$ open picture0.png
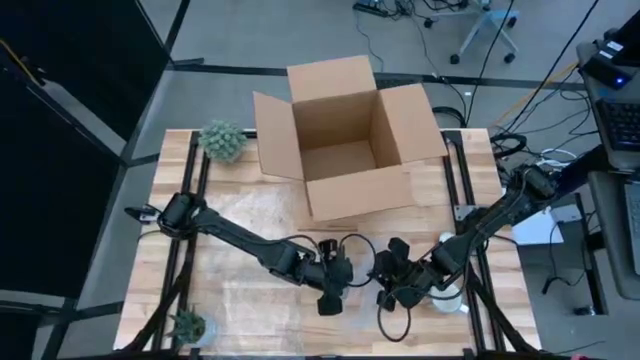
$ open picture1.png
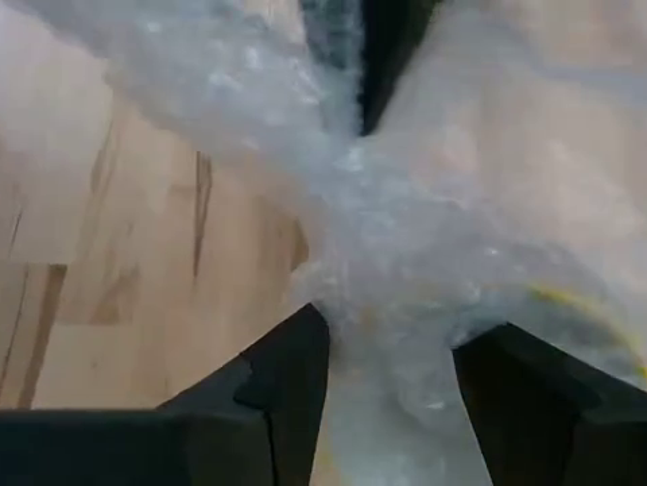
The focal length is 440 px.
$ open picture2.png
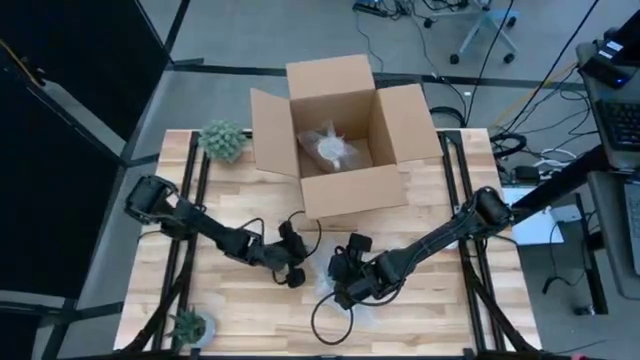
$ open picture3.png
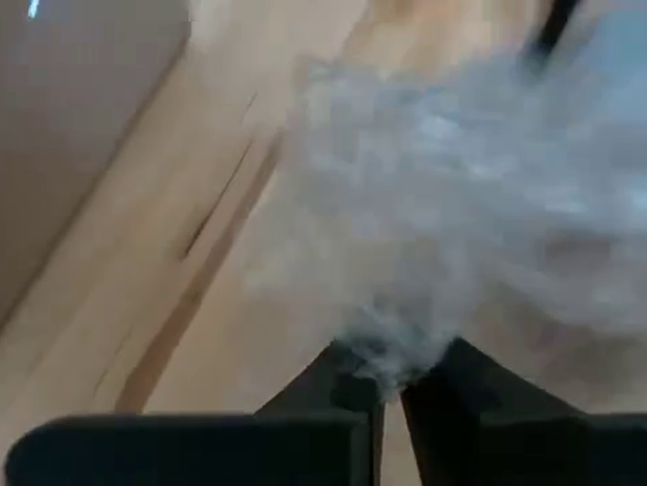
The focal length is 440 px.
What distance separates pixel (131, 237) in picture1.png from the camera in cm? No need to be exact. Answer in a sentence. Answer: As far as I can tell, pixel (131, 237) in picture1.png is 23 cm from the camera.
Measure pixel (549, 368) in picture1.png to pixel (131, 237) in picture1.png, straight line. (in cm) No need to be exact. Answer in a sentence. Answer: In the real scene, pixel (549, 368) in picture1.png and pixel (131, 237) in picture1.png are separated by 22 cm, point to point.
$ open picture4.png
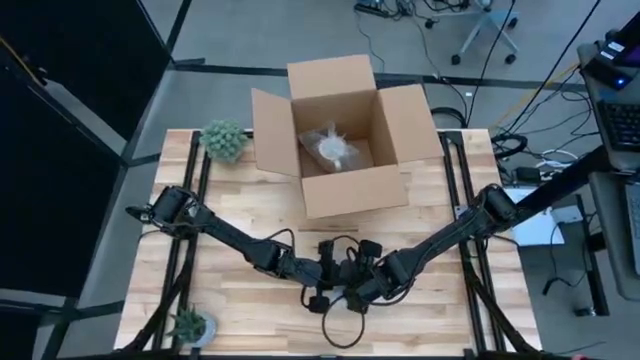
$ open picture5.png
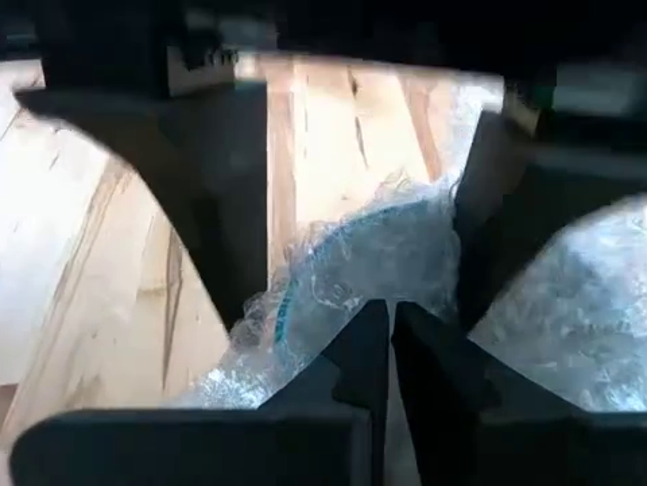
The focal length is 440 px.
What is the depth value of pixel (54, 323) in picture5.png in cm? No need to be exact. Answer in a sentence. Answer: Pixel (54, 323) in picture5.png is at a depth of 18 cm.
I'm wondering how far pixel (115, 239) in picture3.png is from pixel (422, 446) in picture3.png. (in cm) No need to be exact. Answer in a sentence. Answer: Pixel (422, 446) in picture3.png and pixel (115, 239) in picture3.png are 17 cm apart.
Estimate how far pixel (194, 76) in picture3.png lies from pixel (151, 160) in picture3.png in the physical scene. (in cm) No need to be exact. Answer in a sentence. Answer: The Euclidean distance from pixel (151, 160) in picture3.png to pixel (194, 76) in picture3.png measures 9 cm.
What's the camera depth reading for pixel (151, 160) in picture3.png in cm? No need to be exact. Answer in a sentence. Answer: The distance from the camera to pixel (151, 160) in picture3.png is 24 cm.
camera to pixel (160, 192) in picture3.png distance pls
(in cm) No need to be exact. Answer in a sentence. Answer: The scene depth at pixel (160, 192) in picture3.png is 22 cm.
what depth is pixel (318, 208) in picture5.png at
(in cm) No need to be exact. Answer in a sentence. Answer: The camera sees pixel (318, 208) in picture5.png at a depth of 21 cm.
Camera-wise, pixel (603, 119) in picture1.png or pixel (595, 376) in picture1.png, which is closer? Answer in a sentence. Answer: Of pixel (603, 119) in picture1.png and pixel (595, 376) in picture1.png, the shallower in depth is pixel (595, 376) in picture1.png.
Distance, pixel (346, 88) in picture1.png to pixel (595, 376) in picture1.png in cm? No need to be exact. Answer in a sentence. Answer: The straight-line distance between pixel (346, 88) in picture1.png and pixel (595, 376) in picture1.png is 9 cm.
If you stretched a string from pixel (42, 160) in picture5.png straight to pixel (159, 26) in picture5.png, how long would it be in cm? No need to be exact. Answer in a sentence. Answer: The real-world distance between pixel (42, 160) in picture5.png and pixel (159, 26) in picture5.png is approximately 21 cm.
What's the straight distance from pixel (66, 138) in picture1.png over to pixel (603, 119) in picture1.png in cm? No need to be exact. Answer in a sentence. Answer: From pixel (66, 138) in picture1.png to pixel (603, 119) in picture1.png it is 31 cm.
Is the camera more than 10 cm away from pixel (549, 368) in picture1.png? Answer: No
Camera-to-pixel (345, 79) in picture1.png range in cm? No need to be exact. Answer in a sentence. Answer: The picture puts pixel (345, 79) in picture1.png at a depth of 12 cm.
